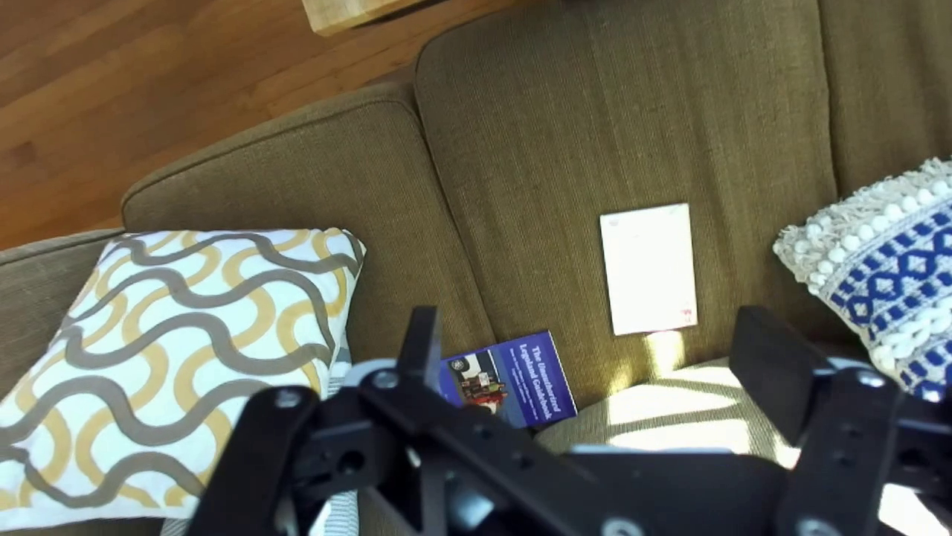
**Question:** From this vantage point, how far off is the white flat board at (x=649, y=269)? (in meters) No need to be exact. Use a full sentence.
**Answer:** From where the picture was taken, the white flat board at (x=649, y=269) is about 0.81 meters away.

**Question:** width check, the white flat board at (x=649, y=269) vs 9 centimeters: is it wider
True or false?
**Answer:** True

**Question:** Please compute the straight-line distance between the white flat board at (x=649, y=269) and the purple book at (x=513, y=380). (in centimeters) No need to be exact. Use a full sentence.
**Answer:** The white flat board at (x=649, y=269) and the purple book at (x=513, y=380) sit about 28 centimeters from each other.

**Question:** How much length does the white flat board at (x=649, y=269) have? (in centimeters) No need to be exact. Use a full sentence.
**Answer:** In real life, the white flat board at (x=649, y=269) is about 19 centimeters long.

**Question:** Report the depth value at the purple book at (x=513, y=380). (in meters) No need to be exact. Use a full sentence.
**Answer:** The purple book at (x=513, y=380) lies at roughly 0.89 meters from the camera.

